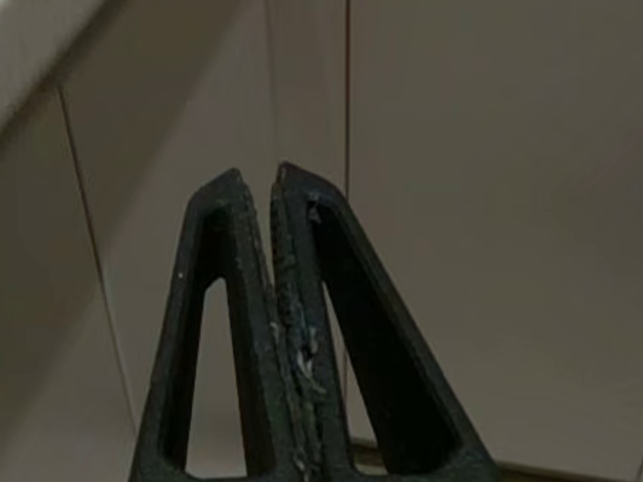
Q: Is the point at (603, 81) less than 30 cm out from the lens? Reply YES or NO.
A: NO
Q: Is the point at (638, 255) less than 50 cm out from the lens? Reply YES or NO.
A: NO
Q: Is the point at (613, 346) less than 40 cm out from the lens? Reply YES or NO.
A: NO
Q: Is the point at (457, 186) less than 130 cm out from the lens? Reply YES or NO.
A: YES
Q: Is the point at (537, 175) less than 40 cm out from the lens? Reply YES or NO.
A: NO
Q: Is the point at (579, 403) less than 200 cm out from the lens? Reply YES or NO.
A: YES
